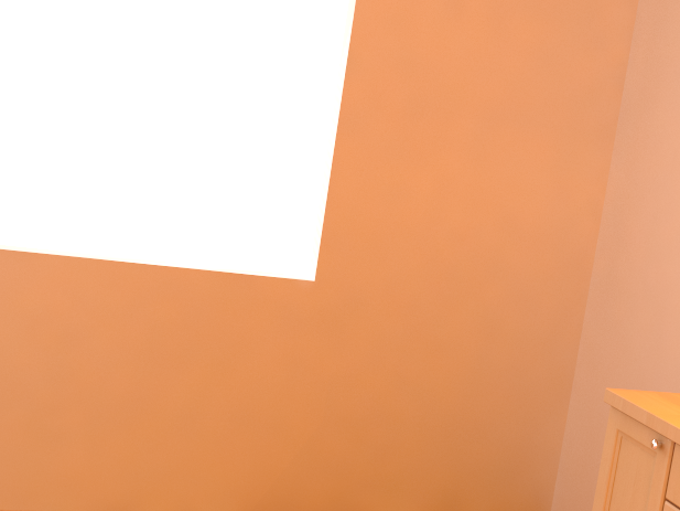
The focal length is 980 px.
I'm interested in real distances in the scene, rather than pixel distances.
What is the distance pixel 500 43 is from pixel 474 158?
1.45ft

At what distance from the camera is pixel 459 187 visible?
3.70m

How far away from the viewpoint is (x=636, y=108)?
3.72 metres

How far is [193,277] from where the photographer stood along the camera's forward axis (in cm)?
349

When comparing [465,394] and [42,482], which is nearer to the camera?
[42,482]

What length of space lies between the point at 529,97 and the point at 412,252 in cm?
75

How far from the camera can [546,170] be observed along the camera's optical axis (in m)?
3.79

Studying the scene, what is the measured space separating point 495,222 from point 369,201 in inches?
20.4

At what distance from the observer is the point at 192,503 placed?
11.9 feet

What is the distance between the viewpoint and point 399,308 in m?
3.71

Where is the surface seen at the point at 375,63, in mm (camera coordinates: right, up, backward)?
(129, 698, -3538)

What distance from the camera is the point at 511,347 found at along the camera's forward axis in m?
3.86

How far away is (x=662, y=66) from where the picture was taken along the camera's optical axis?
11.7 feet

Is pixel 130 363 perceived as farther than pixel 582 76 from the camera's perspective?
No

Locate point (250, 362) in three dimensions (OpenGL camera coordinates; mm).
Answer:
(-324, -388, -3592)

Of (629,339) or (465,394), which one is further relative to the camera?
(465,394)

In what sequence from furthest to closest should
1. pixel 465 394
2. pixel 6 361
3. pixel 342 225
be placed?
pixel 465 394 > pixel 342 225 > pixel 6 361

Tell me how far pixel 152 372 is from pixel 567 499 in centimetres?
172

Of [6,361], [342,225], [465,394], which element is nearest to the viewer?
[6,361]

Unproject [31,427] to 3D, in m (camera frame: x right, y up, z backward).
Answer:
(-1.06, -0.59, -3.42)

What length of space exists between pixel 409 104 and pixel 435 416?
1.21 metres

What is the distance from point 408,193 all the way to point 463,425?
0.95m

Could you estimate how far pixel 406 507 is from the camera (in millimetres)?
3850
